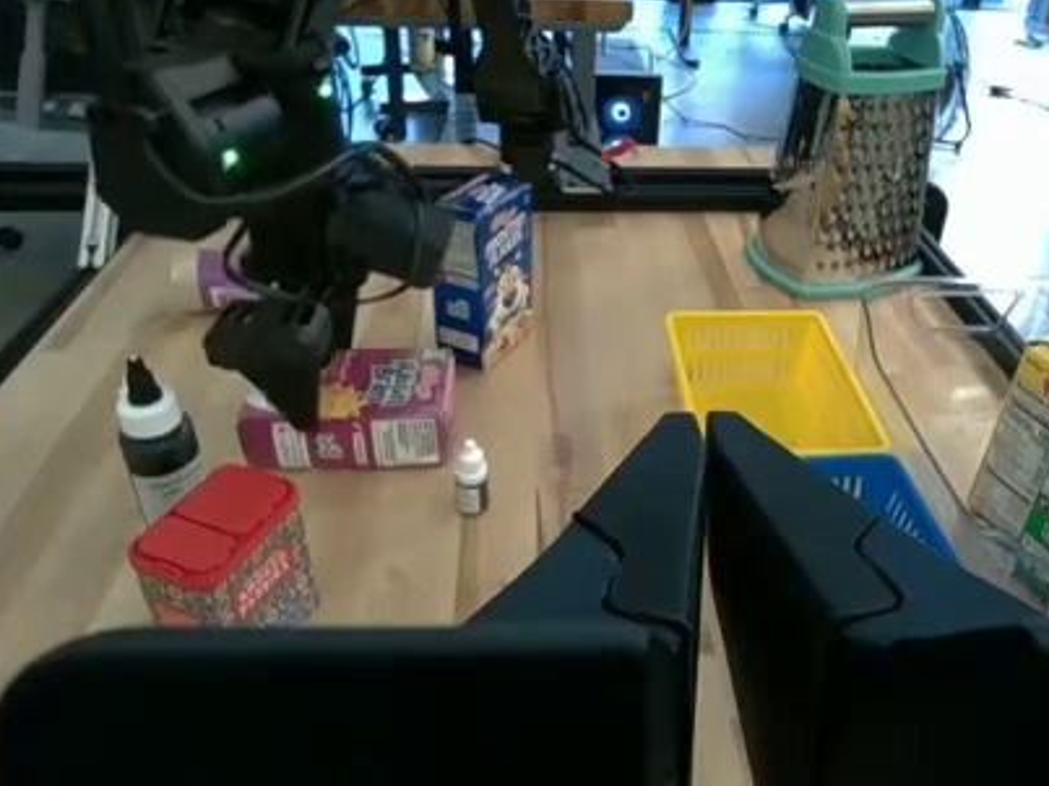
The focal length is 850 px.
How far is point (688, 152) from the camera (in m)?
0.968
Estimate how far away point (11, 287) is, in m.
2.069
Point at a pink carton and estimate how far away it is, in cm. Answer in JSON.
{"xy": [386, 386], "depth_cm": 52.6}
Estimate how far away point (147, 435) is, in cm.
41.3
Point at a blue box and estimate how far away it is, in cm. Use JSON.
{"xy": [482, 287], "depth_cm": 58.3}
